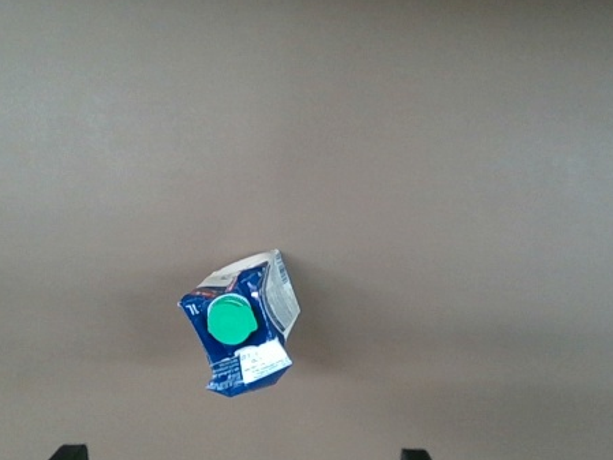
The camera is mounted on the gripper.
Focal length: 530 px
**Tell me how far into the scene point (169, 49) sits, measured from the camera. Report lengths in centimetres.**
The camera is 53.5 cm from point (169, 49).

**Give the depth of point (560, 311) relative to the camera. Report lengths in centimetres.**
The camera is 54.8 cm from point (560, 311).

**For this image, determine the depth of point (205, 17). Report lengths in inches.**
Point (205, 17) sits about 21.0 in away.

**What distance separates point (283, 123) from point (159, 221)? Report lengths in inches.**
That's roughly 6.4 in.

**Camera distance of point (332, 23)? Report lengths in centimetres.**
That's 53.5 cm.

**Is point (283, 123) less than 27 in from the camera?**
yes

